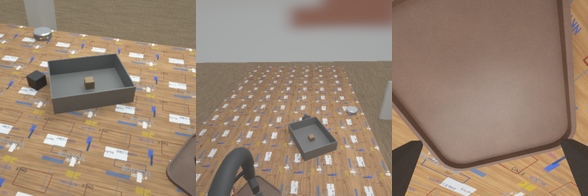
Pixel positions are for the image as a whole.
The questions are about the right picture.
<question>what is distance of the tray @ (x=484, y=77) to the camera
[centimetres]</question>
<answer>Around 12.0 centimetres.</answer>
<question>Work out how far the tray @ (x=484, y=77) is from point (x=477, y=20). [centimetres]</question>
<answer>approx 4.9 centimetres</answer>
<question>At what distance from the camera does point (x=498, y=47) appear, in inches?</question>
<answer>About 4.2 inches from the camera.</answer>
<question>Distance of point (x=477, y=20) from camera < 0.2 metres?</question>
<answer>yes</answer>
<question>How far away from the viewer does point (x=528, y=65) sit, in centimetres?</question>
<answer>11.4 centimetres or so.</answer>
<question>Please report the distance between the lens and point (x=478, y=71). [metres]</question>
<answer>Somewhere near 0.117 metres.</answer>
